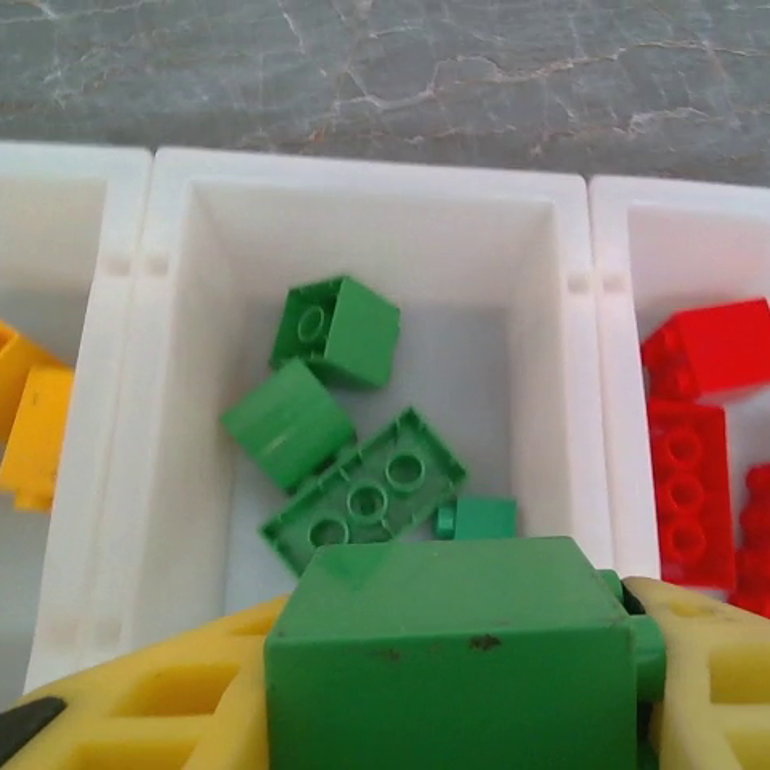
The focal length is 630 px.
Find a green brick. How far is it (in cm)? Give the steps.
Pixel: (387, 485)
Opposite edges: (288, 562), (442, 442)
Span in the image = √((442 − 288)² + (562 − 442)²) = 195 px
True span ≈ 6.2 cm
Depth = focal length × true span / span in the image = 630 × 6.2 / 195 = 20.0 cm
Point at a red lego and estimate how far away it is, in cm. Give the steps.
Pixel: (722, 348)
Opposite edges: (707, 307), (722, 394)
Span in the image = √((722 − 707)² + (394 − 307)²) = 88 px
True span ≈ 3.2 cm
Depth = focal length × true span / span in the image = 630 × 3.2 / 88 = 22.9 cm
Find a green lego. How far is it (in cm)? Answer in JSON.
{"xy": [469, 653], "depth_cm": 5.9}
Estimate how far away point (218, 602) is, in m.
0.200
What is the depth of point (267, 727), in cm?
6.0
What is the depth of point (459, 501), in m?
0.201
